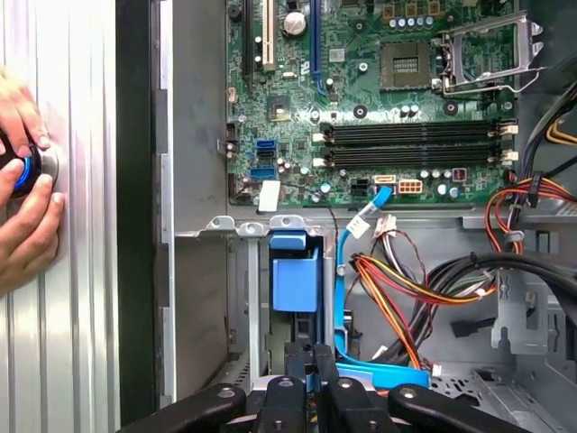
Q: What's the depth of point (157,94) in this frame? Answer in a sentence.
A: The distance between the lens and point (157,94) is 6.9 inches.
Q: Is point (120,71) nearer to the camera than point (346,124), or the other way round? Answer in a sentence.
A: The nearer to the camera, of point (346,124) and point (120,71), is point (120,71).
Q: Given point (425,84) and point (51,223), return the one farther from the camera. Answer in a sentence.
A: For point (425,84) versus point (51,223), the deeper object is point (51,223).
Q: How far does point (211,319) lie from the point of view of this shot? Answer in a sentence.
A: From where the picture was taken, point (211,319) is about 11.3 inches away.
Q: what's the real distance point (211,319) to point (120,71)
Answer in a sentence.
A: As the crow flies, point (211,319) to point (120,71) is 7.6 inches.
Q: For this image, determine the depth of point (279,97). Answer in a sentence.
A: The range from the camera to point (279,97) is 12.5 inches.
Q: how far point (425,84) from point (346,124)
Answer in a sentence.
A: A string stretched from point (425,84) to point (346,124) would measure 2.9 inches.
